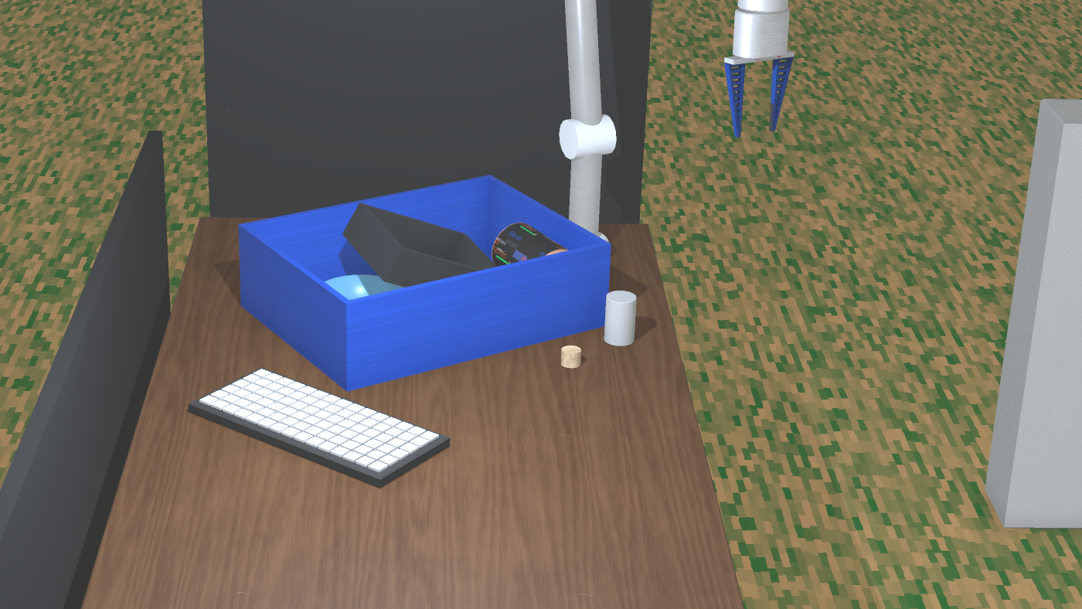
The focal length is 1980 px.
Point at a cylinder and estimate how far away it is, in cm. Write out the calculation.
Pixel: (620, 318)
Edge pixels: (618, 346), (621, 291)
Span in the image = sqrt((621 - 618)**2 + (346 - 291)**2) = 55 px
True span ~ 7.3 cm
Depth = focal length * true span / span in the image = 1980 * 7.3 / 55 = 262.8 cm
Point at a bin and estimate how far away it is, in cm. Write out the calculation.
Pixel: (414, 234)
Edge pixels: (342, 233), (473, 271)
Span in the image = sqrt((473 - 342)**2 + (271 - 233)**2) = 136 px
True span ~ 18.3 cm
Depth = focal length * true span / span in the image = 1980 * 18.3 / 136 = 266.4 cm
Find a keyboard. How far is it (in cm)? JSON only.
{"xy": [320, 426], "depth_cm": 236.0}
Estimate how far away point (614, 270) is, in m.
2.869
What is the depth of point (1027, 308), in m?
3.547
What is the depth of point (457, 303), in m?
2.532
